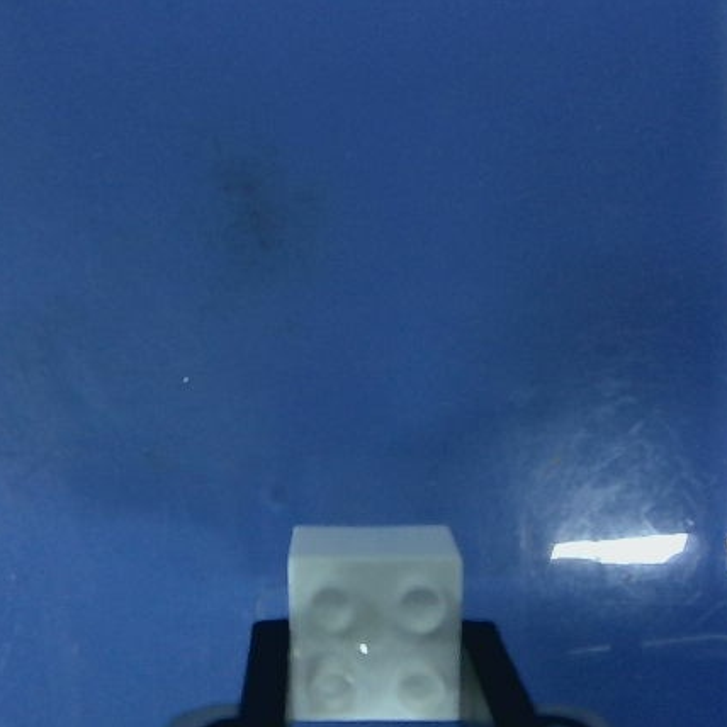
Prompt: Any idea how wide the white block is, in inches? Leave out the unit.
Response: 1.2

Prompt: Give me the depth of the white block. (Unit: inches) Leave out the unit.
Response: 5.6

